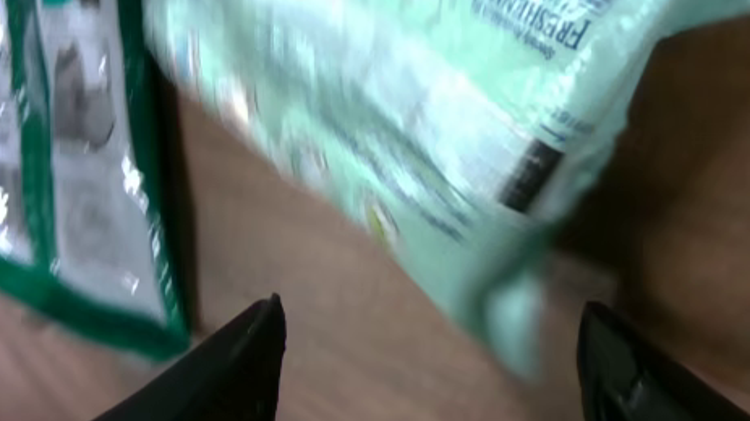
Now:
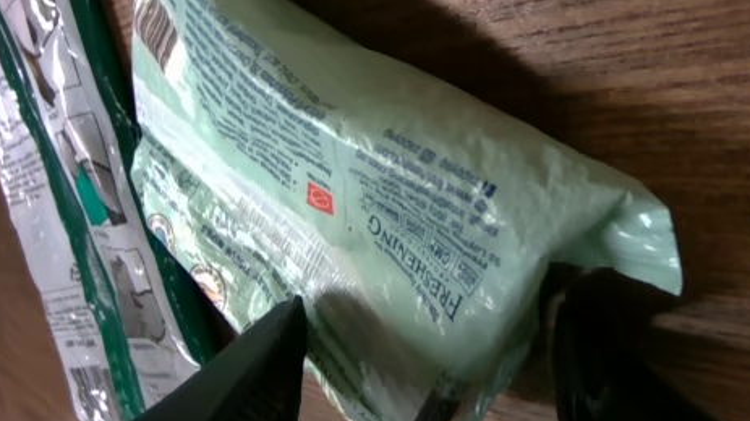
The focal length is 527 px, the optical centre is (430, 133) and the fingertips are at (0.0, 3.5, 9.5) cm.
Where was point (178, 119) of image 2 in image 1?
out of view
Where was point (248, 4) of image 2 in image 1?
out of view
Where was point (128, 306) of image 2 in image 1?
[66, 106]
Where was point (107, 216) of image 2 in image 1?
out of view
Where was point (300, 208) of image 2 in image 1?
out of view
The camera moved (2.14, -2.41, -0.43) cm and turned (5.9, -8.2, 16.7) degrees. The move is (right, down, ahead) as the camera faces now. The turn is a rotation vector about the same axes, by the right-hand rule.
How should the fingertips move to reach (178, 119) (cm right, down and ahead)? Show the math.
Match in image 1: out of view, so can't triangulate
Depth by eye ≈ 11.1 cm
Right of the camera = (x - centre x) * depth / focal length = (178 - 430) * 11.1 / 527 = -5.3 cm
Down from the camera = (y - centre y) * depth / focal length = (119 - 133) * 11.1 / 527 = -0.3 cm
From the fingertips = (right, down, depth) - fingertips = (-5.3, -0.3, 11.1) - (0.0, 3.5, 9.5) = (-5.3, -3.8, 1.6) cm
Between the fingers? no
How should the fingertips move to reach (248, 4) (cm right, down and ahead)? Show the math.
Match in image 1: out of view, so can't triangulate
Depth by eye ≈ 9.3 cm
Right of the camera = (x - centre x) * depth / focal length = (248 - 430) * 9.3 / 527 = -3.2 cm
Down from the camera = (y - centre y) * depth / focal length = (4 - 133) * 9.3 / 527 = -2.3 cm
From the fingertips = (right, down, depth) - fingertips = (-3.2, -2.3, 9.3) - (0.0, 3.5, 9.5) = (-3.2, -5.8, -0.2) cm
Between the fingers? no
